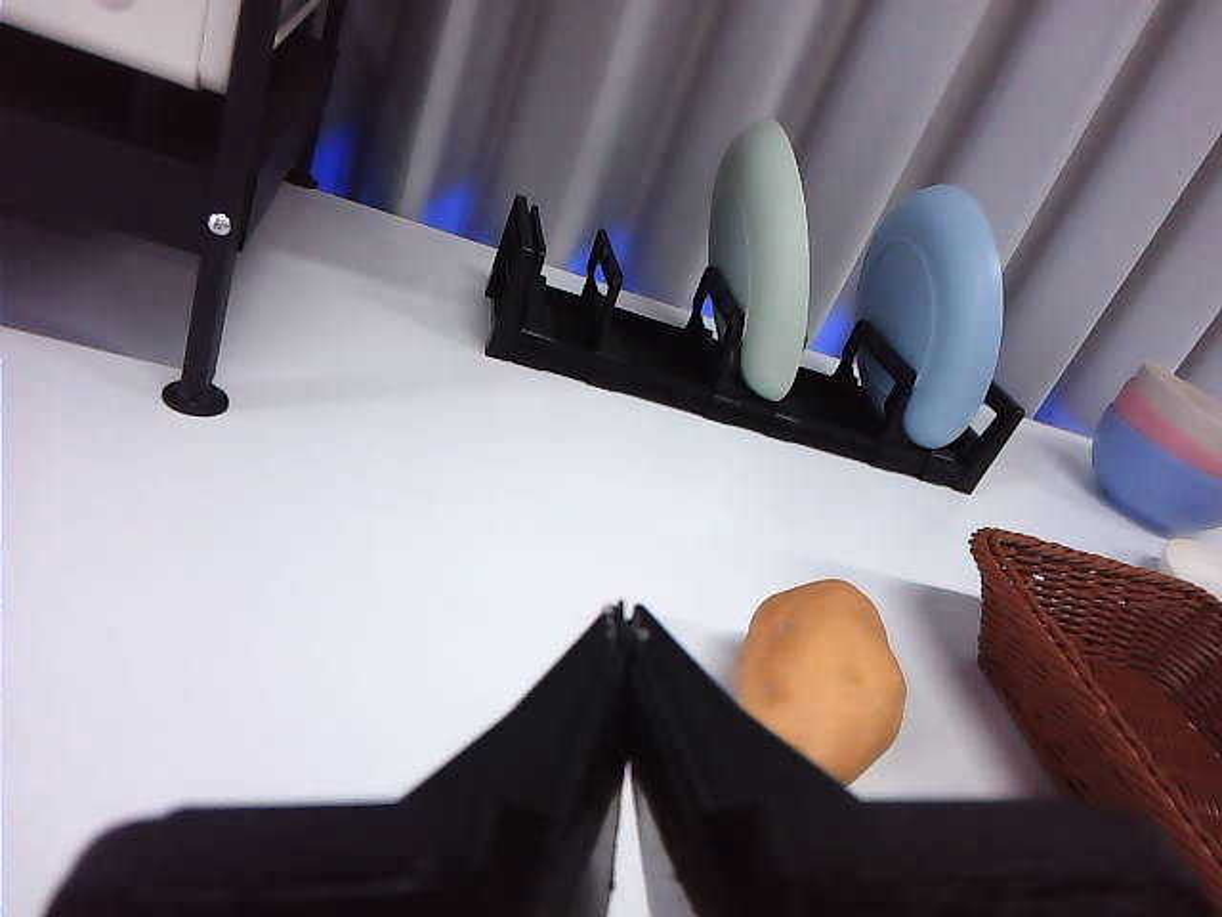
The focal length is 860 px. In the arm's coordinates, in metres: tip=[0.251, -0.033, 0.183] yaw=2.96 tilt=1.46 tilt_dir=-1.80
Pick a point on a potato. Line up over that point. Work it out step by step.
Potato: at (821, 673)
Spot straight below the gripper: below the picture
Offset right in the picture ≈ 0.113 m
Offset up in the picture ≈ 0.138 m
Picture right, in the arm's axes = (cos(yaw), sin(yaw)) = (cos(2.96), sin(2.96)) = (-0.984, 0.181)
Picture up, in the arm's axes = (-sin(yaw), cos(yaw)) = (-0.181, -0.984)
Move = offset right × picture right + offset up × picture up = 0.113 × (-0.984, 0.181) + 0.138 × (-0.181, -0.984) = (-0.136, -0.115) m
Goal = tip + move = (0.251, -0.033) + (-0.136, -0.115) = (0.115, -0.148) m
Distance to move = √((-0.136)² + (-0.115)²) = 0.178 m
Lined up already (within 0.02 m)? 0.178 ≥ 0.02, so no
